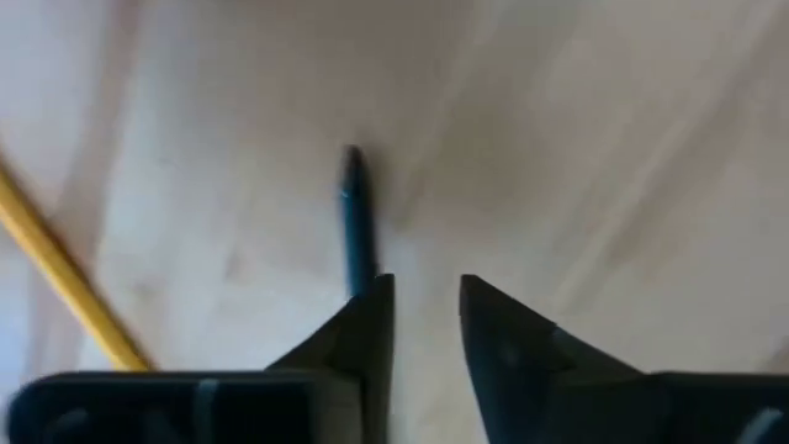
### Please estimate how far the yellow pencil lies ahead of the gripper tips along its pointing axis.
About 0.030 m.

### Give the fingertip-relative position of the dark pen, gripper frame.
0.023 m left, 0.016 m up and 0.022 m forward.

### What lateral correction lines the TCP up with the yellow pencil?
0.130 m left.

